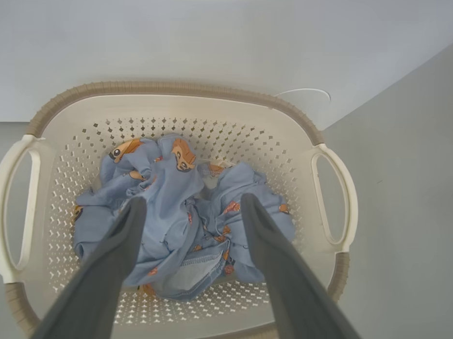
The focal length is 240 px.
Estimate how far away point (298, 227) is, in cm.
27.6
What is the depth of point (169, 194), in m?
0.22
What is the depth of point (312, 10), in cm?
17.8
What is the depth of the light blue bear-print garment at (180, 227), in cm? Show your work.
Physical size ~ 16.9 cm
Edge pixels: (154, 290), (207, 164)
Size in pixels = sqrt((207 - 154)**2 + (290 - 164)**2) = 137 px
Depth = focal length * physical size / size in pixels = 240 * 16.9 / 137 = 29.6 cm
